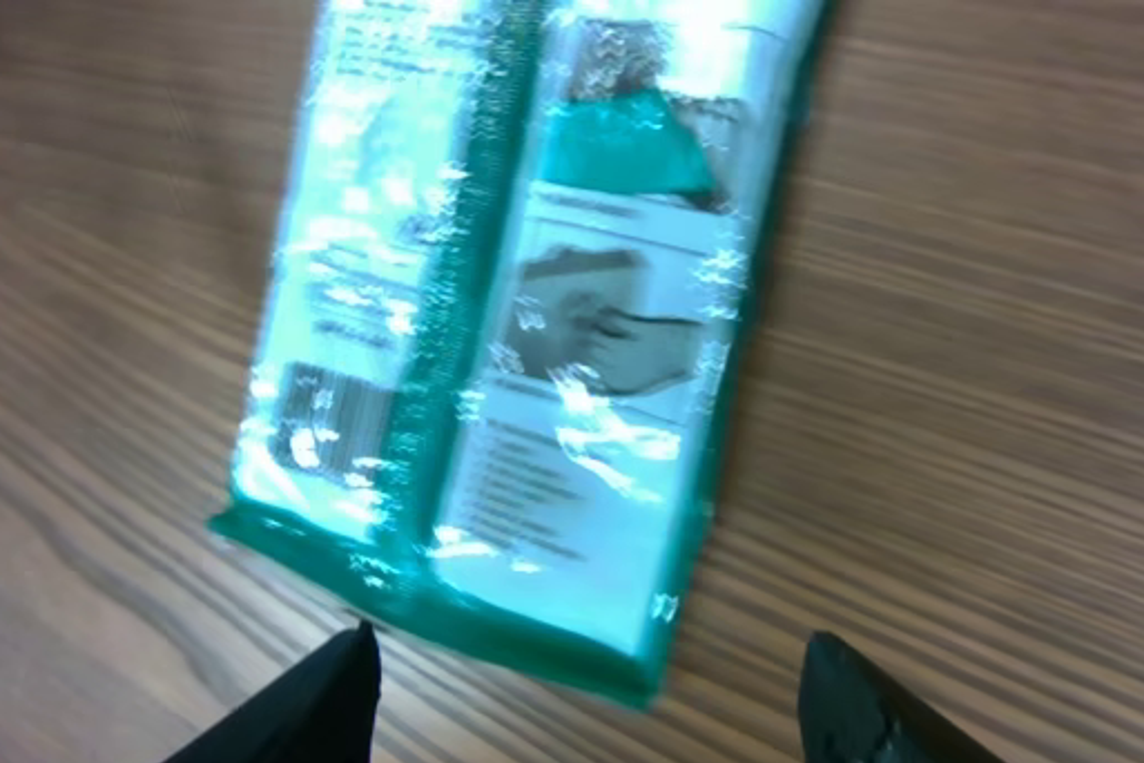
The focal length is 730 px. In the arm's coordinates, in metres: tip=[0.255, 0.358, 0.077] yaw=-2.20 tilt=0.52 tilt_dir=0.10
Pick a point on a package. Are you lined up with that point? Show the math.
Package: pixel (543, 141)
Where the gripper would land: (717, 528)
Offset right in the picture ≈ -0.042 m
Offset up in the picture ≈ 0.093 m
Picture right, in the arm's axes = (cos(yaw), sin(yaw)) = (cos(-2.20), sin(-2.20)) = (-0.589, -0.808)
Picture up, in the arm's axes = (-sin(yaw), cos(yaw)) = (0.808, -0.589)
Move = offset right × picture right + offset up × picture up = -0.042 × (-0.589, -0.808) + 0.093 × (0.808, -0.589) = (0.100, -0.021) m
Goal = tip + move = (0.255, 0.358) + (0.100, -0.021) = (0.355, 0.337) m
Distance to move = √(0.100² + (-0.021)²) = 0.102 m
Lined up (within 0.02 m)? 0.102 ≥ 0.02, so no
